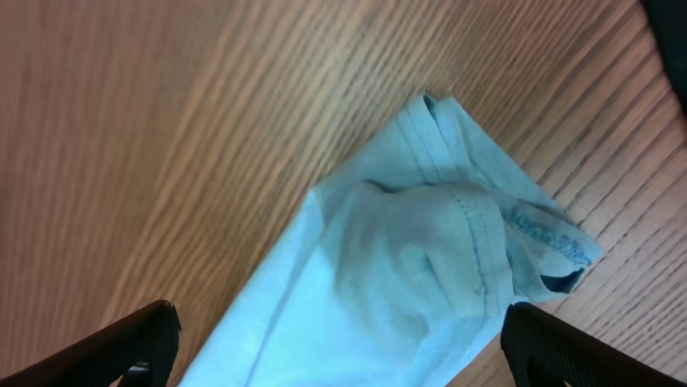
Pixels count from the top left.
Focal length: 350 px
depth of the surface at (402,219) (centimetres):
15.7
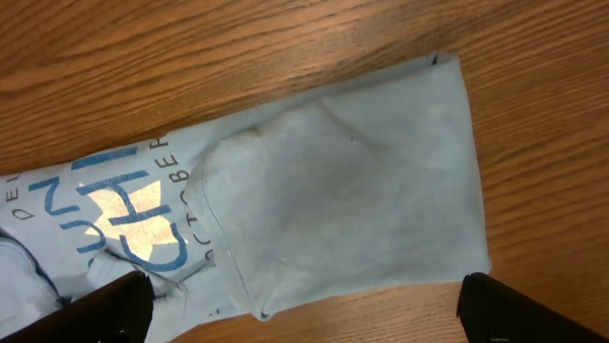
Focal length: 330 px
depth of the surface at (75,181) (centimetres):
24.5
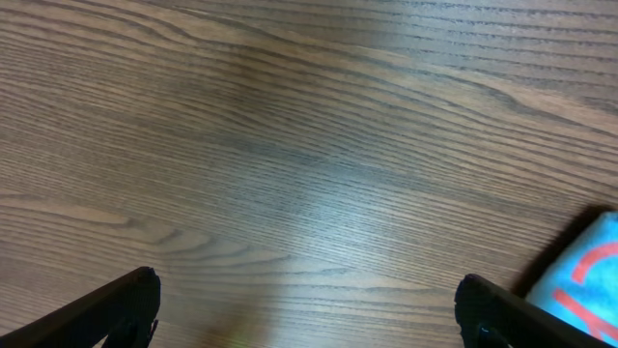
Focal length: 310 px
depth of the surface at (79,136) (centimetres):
22.9
